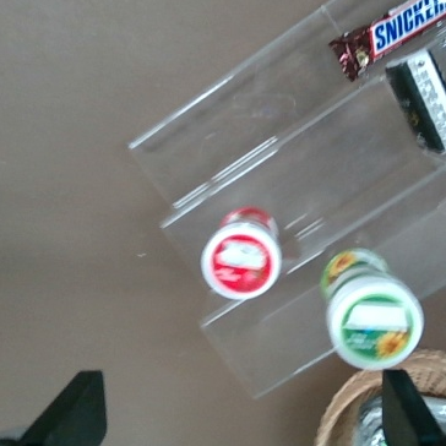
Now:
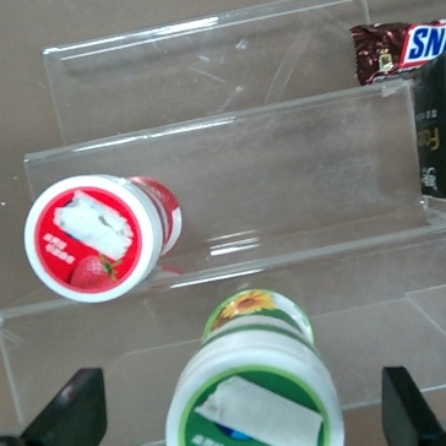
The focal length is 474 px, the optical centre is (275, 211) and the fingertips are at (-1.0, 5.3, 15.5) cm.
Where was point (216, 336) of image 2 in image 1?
[336, 289]
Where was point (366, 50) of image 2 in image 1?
[345, 54]
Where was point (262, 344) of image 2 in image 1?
[362, 284]
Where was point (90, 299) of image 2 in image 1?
[255, 295]
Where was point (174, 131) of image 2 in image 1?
[245, 171]
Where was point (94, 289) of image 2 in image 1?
[255, 288]
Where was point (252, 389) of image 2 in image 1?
[366, 308]
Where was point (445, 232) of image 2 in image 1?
[441, 173]
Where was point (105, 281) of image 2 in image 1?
[259, 282]
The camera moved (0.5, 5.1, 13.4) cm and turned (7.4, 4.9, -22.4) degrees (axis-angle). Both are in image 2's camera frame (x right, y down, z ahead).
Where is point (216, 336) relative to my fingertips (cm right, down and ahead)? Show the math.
Match in image 1: (336, 289)
Lens distortion: small
Corrected for the turn = (336, 289) rotated by (-7.4, -4.9, 22.4) degrees = (250, 362)
Shift in x = 250 - 216 = 34 px
Pixels from centre = 250 - 275 = -25 px
Depth = (focal length · move right - pixels from centre · move ahead) / shift = (474 · 0.5 - (-25) · 13.4) / 34 = (237 - (-335)) / 34 = 572 / 34 = 16.8 cm
Right of the camera = (x - centre x) · depth / focal length = (216 - 275) · 16.8 / 474 = -2.1 cm
Down from the camera = (y - centre y) · depth / focal length = (336 - 211) · 16.8 / 474 = 4.4 cm
From the fingertips = (right, down, depth) - fingertips = (-2.1, 4.4, 16.8) - (-1.0, 5.3, 15.5) = (-1.1, -0.9, 1.3) cm
If I closed now, would that point be between the fingertips? maybe
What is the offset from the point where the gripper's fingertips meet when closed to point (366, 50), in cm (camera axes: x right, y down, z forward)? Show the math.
Match in image 1: (345, 54)
Lens distortion: small
Corrected for the turn = (345, 54) rotated by (-7.4, -4.9, 22.4) degrees = (344, 148)
Shift in y = 148 - 50 = 98 px
Pixels from centre = 148 - 211 = -63 px
Depth = (focal length · move down - pixels from centre · move ahead) / shift = (474 · 5.1 - (-63) · 13.4) / 98 = (2417.4 - (-844.2)) / 98 = 3261.6 / 98 = 33.3 cm
Right of the camera = (x - centre x) · depth / focal length = (366 - 275) · 33.3 / 474 = 6.4 cm
Down from the camera = (y - centre y) · depth / focal length = (50 - 211) · 33.3 / 474 = -11.3 cm
From the fingertips = (right, down, depth) - fingertips = (6.4, -11.3, 33.3) - (-1.0, 5.3, 15.5) = (7.4, -16.6, 17.8) cm
If I closed now, would that point be between the fingertips? no
